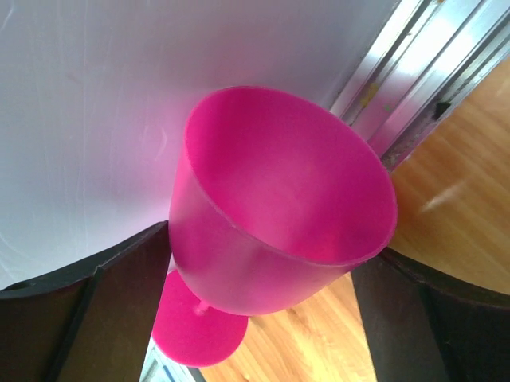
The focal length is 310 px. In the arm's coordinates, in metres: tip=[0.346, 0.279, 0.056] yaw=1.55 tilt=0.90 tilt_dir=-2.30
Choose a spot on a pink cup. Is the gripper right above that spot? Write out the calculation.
Pink cup: pixel (284, 202)
Where the gripper would land: (266, 228)
Offset right in the image ≈ 0.004 m
Offset up in the image ≈ 0.013 m
Image right, in the arm's axes = (cos(yaw), sin(yaw)) = (cos(1.55), sin(1.55)) = (0.021, 1.000)
Image up, in the arm's axes = (-sin(yaw), cos(yaw)) = (-1.000, 0.021)
Move = offset right × image right + offset up × image up = 0.004 × (0.021, 1.000) + 0.013 × (-1.000, 0.021) = (-0.013, 0.004) m
New position = tip + move = (0.346, 0.279) + (-0.013, 0.004) = (0.333, 0.283) m
Distance to move = √((-0.013)² + 0.004²) = 0.014 m
Lined up (within 0.02 m)? 0.014 < 0.02, so yes
